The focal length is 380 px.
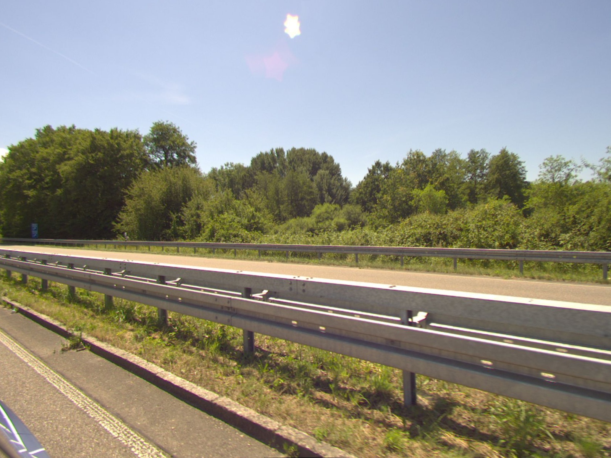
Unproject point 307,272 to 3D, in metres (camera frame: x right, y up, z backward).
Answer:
(0.06, -1.47, -13.26)

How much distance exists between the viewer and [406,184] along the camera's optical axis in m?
34.6

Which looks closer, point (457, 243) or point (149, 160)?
point (457, 243)

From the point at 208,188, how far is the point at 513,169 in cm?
4940

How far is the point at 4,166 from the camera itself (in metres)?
54.5

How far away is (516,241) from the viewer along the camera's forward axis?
14068 millimetres

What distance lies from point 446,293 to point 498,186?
6214cm

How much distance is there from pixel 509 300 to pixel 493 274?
4238 millimetres

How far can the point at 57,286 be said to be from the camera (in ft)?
32.9

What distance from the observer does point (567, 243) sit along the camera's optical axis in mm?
13293

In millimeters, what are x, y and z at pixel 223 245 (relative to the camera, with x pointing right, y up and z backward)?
(-4557, -930, -21333)

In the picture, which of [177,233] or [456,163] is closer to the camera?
[177,233]

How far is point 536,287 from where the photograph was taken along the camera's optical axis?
8.87 metres

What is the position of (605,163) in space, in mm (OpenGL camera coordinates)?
(10957, 2327, -13828)

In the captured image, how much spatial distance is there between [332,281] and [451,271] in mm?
4224

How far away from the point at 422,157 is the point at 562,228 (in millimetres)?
24966

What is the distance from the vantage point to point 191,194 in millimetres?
40588

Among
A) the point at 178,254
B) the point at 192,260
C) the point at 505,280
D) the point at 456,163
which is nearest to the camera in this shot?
the point at 505,280

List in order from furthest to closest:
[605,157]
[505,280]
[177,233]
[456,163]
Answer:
1. [456,163]
2. [177,233]
3. [605,157]
4. [505,280]

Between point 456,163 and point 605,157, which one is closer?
point 605,157

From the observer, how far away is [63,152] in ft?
163

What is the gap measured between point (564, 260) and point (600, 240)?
9.21 ft

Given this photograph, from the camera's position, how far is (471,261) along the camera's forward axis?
14.5m
